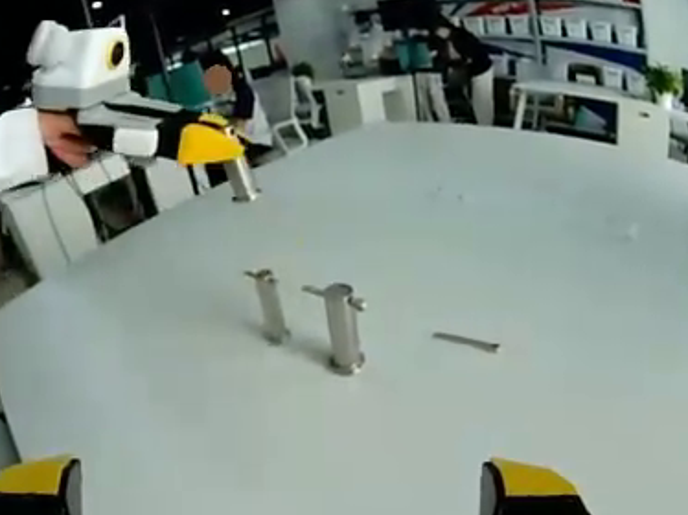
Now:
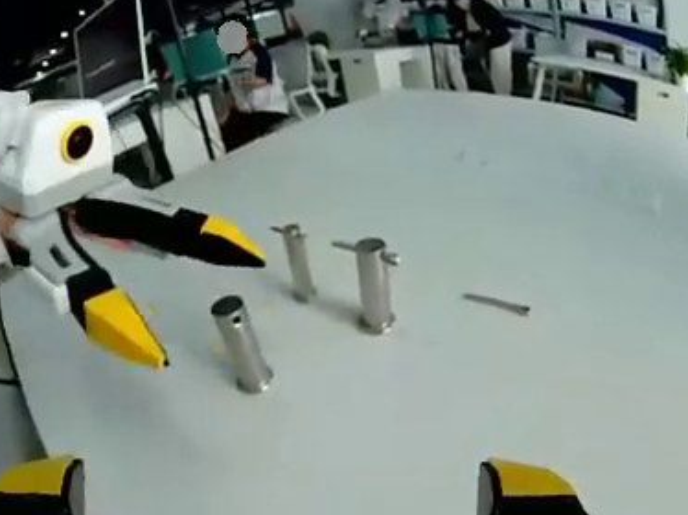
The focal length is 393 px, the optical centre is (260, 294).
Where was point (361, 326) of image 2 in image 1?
[331, 367]
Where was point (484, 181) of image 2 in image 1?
[459, 216]
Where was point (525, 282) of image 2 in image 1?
[496, 317]
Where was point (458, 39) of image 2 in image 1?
[441, 67]
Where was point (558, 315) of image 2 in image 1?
[529, 350]
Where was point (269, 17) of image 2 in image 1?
[255, 47]
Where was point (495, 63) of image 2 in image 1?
[477, 91]
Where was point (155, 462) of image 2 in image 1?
[134, 497]
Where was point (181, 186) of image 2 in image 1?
[162, 224]
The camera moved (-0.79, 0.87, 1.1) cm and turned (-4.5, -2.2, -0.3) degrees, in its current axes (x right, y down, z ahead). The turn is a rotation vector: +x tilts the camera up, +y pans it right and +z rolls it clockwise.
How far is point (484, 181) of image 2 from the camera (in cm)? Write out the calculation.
Match in image 1: (459, 216)
Lens distortion: too large to triangulate
Depth by eye ≈ 41.1 cm
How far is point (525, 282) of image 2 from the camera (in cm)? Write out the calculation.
Match in image 1: (496, 317)
Lens distortion: too large to triangulate
Depth by eye ≈ 25.8 cm
